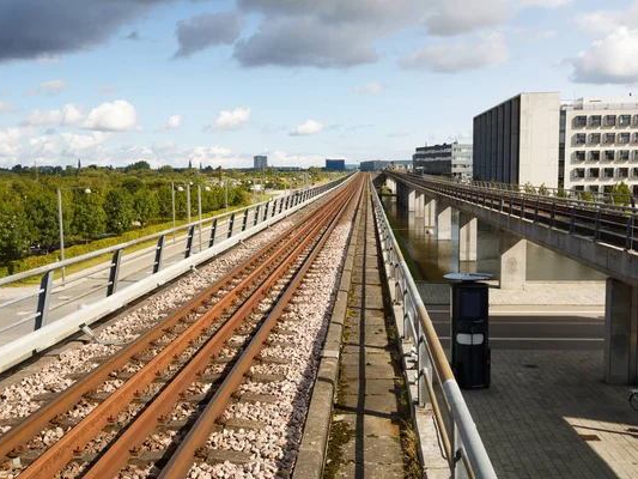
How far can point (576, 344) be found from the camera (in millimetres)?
21889

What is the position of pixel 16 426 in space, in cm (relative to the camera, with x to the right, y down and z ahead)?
(-291, 180, 588)

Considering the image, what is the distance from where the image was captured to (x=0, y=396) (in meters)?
7.19

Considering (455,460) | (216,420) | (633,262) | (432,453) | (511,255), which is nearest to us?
(455,460)

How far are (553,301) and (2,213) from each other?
59947 mm

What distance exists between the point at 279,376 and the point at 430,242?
5445 centimetres

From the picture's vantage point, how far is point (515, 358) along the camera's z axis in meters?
19.9

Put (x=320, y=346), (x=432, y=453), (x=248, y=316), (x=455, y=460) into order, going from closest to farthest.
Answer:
(x=455, y=460) < (x=432, y=453) < (x=320, y=346) < (x=248, y=316)

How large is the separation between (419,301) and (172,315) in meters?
5.69

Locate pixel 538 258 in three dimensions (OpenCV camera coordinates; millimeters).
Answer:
(17548, 1490, 48724)

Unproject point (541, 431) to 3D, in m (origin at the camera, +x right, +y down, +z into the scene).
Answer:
(5.17, 4.46, 14.12)

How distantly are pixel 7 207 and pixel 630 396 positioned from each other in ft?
230

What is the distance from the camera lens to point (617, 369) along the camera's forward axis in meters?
17.8

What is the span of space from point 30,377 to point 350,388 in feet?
13.4

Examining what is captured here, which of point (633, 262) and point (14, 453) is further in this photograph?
point (633, 262)

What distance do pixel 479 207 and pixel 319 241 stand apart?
13822 millimetres

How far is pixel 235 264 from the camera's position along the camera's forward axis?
62.2 feet

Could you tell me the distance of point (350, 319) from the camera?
11.2 metres

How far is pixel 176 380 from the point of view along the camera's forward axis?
7273 mm

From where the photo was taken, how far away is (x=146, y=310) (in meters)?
11.9

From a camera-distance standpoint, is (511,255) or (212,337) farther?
(511,255)

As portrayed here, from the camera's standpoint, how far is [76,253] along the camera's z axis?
52802 mm

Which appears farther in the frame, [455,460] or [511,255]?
[511,255]
